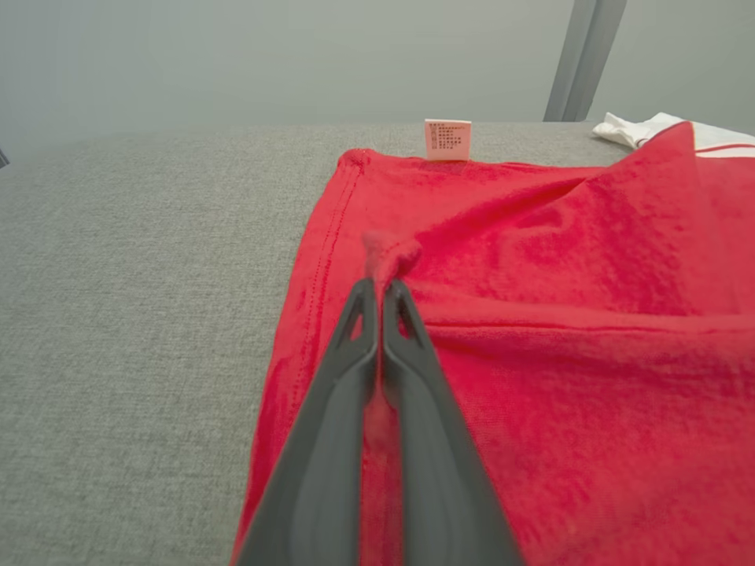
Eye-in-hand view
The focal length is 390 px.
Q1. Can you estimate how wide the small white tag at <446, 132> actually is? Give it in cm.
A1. 2.6 cm

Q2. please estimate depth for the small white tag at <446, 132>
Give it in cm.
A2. 22.2 cm

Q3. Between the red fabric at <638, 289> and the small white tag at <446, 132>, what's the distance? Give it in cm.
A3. 12.8 cm

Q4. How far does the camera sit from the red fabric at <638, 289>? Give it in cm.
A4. 14.8 cm

